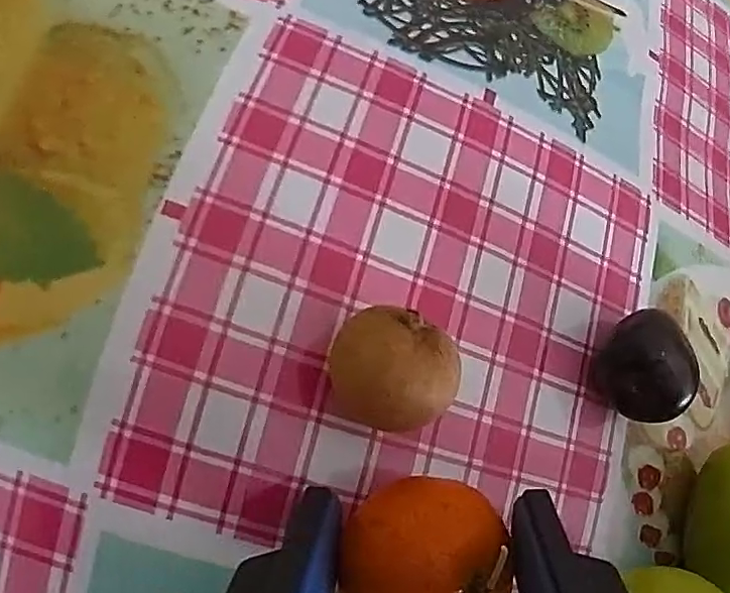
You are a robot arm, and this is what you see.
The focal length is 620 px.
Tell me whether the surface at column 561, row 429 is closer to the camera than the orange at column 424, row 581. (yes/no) no
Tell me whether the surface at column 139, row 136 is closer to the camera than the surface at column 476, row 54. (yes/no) yes
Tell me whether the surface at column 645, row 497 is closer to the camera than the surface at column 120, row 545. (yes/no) no
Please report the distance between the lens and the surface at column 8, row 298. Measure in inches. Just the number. 4.5
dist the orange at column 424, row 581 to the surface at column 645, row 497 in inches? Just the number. 3.5
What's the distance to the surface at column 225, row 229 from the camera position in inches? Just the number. 5.3
